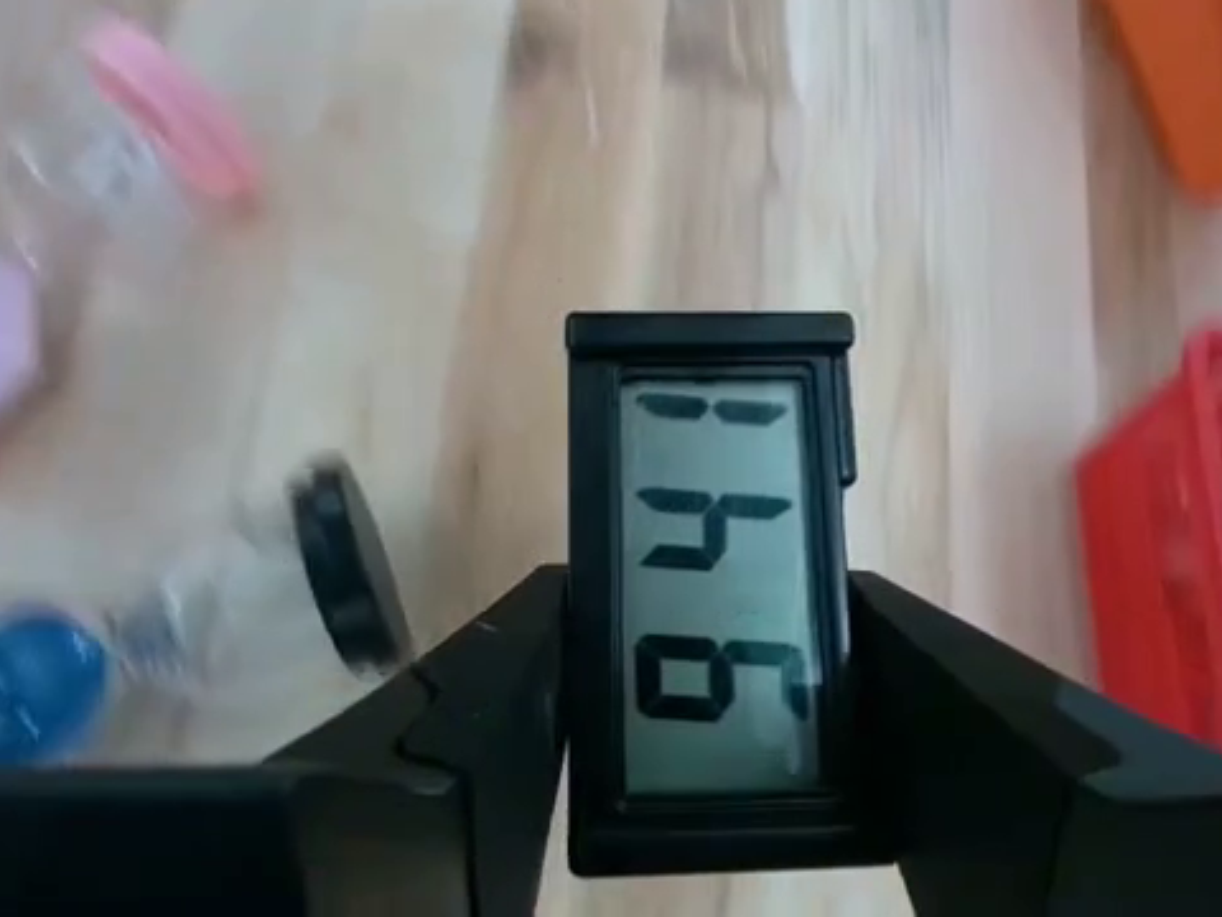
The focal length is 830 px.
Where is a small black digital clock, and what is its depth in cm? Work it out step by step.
Pixel: (711, 691)
Edges: (703, 314), (717, 869)
Apparent size = √((717 − 703)² + (869 − 314)²) = 555 px
True size ≈ 6.1 cm
Depth = focal length × true size ÷ apparent size = 830 × 6.1 ÷ 555 = 9.1 cm
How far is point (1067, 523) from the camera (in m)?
0.218
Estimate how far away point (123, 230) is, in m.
0.202
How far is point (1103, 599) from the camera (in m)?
0.205
